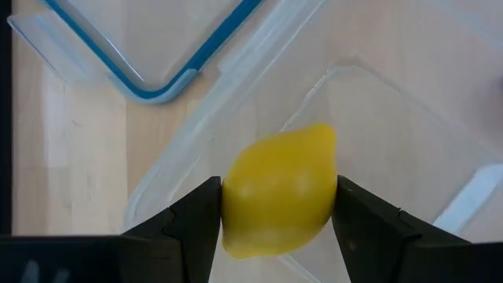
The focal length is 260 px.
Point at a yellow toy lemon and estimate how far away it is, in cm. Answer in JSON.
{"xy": [280, 181], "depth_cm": 8.2}
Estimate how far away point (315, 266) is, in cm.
15.4
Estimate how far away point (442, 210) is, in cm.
14.5
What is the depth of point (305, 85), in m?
0.160
